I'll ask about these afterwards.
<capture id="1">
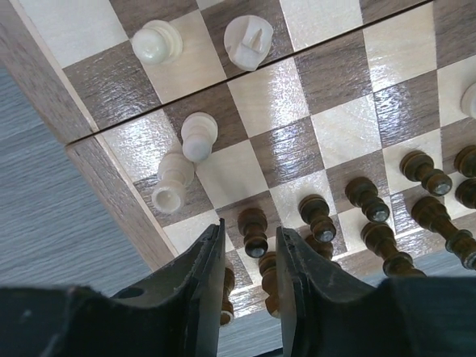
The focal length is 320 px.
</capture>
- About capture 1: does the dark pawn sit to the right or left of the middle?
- Right.
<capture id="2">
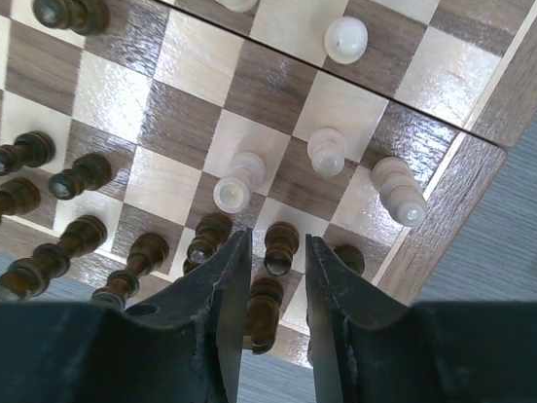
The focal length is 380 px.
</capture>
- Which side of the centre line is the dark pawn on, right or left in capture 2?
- Left.
